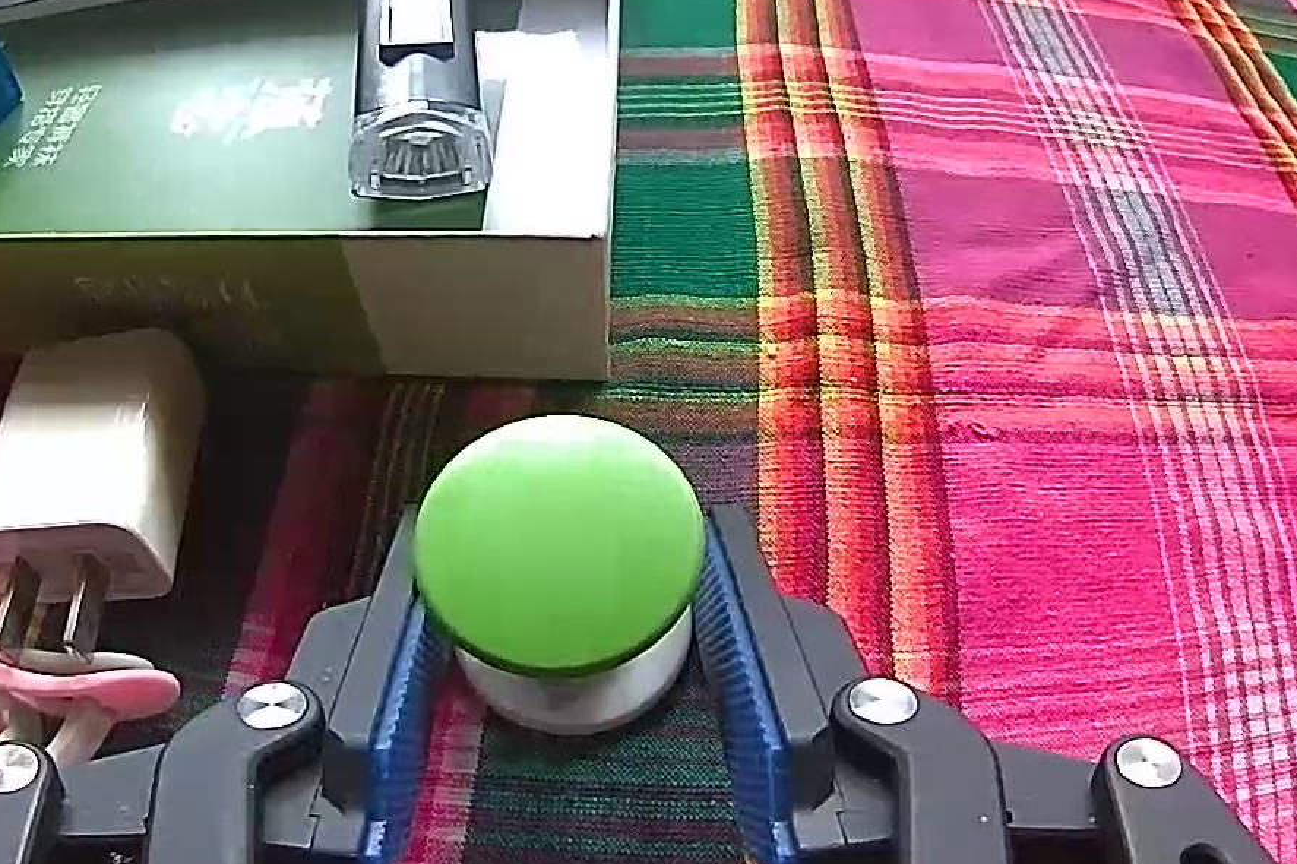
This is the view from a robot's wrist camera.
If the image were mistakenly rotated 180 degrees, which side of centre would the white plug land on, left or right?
Right.

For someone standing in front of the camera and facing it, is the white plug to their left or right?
Right.

